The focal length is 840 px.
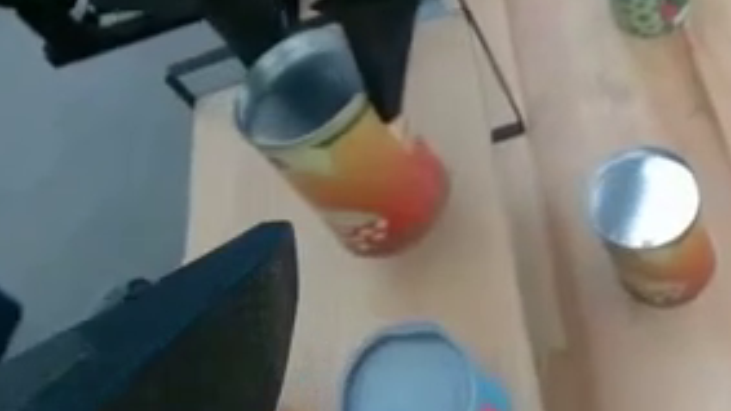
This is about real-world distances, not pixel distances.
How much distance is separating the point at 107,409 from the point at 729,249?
0.541 meters

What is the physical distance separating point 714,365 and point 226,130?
0.346m

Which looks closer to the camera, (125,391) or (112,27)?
(125,391)

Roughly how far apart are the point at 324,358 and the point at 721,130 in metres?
0.330

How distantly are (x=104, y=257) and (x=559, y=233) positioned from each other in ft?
4.501

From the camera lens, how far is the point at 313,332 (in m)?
0.470

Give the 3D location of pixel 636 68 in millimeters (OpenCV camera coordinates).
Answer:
(212, -106, 632)

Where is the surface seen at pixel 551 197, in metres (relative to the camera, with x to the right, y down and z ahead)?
(0.138, -0.006, 0.612)

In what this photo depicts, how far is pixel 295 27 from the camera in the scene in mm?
396

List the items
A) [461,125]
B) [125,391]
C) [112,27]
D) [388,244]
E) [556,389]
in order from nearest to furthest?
[125,391]
[388,244]
[461,125]
[556,389]
[112,27]

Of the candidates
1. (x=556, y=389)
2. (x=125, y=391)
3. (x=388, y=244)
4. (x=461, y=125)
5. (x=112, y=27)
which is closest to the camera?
(x=125, y=391)

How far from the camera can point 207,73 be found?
590 mm

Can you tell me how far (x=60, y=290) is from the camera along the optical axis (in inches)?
71.07

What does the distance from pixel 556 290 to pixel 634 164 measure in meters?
0.127

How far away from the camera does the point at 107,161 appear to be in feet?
6.334

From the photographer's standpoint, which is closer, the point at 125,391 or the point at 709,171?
the point at 125,391

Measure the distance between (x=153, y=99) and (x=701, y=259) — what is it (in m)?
1.637

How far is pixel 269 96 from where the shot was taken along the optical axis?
0.379 meters

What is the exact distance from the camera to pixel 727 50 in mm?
607

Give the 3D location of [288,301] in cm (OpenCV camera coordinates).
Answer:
(-0.9, 1.1, 10.8)

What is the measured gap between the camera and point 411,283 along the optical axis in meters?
0.459

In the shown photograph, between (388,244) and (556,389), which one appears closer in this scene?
(388,244)

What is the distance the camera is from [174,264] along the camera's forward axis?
5.633 ft
